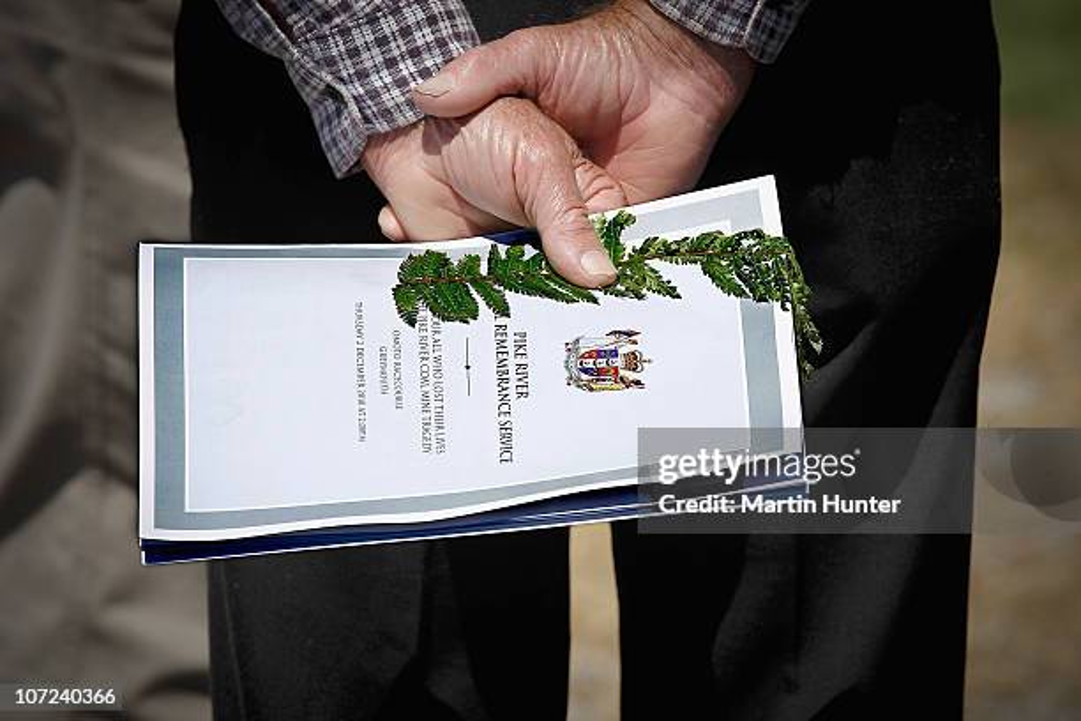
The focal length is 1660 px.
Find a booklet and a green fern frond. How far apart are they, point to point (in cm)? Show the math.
Booklet: pixel (431, 386), depth ≈ 52.0 cm
Green fern frond: pixel (634, 278), depth ≈ 52.4 cm
Offset in the image plane ≈ 7.2 cm
Depth offset = 52.4 - 52.0 = 0.4 cm
Straight-line distance = √(offset in the image plane² + depth offset²) = √(7.2² + 0.4²) = 7.2 cm
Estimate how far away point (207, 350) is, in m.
0.515
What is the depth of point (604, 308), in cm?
52.3
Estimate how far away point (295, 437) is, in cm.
51.5
